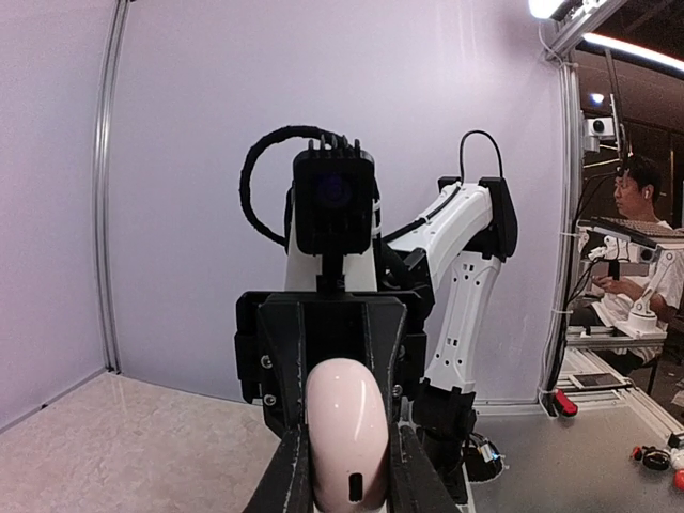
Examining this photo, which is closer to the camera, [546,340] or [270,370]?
[270,370]

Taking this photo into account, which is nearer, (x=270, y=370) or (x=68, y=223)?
(x=270, y=370)

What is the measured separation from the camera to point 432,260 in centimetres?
35.5

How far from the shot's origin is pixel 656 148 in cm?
305.1

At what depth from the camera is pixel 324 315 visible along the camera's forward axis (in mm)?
180

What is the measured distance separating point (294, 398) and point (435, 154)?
62.3cm

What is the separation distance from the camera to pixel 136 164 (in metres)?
0.76

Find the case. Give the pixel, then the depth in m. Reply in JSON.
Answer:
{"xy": [345, 428], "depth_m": 0.081}

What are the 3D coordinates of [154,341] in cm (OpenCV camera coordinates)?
(-44.9, 20.0, 80.8)

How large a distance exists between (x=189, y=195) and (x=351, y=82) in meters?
0.40

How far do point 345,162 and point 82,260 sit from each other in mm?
839

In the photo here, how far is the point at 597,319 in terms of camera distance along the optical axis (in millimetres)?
1165

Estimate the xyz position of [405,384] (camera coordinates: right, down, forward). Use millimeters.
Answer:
(34, 69, 197)

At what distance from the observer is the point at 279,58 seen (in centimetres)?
68.5

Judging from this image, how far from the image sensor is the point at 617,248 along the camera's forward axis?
63.6 cm

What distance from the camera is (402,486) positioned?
0.214 feet

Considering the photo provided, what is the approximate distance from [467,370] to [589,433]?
35.9cm

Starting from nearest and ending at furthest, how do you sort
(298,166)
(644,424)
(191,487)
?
(298,166)
(191,487)
(644,424)
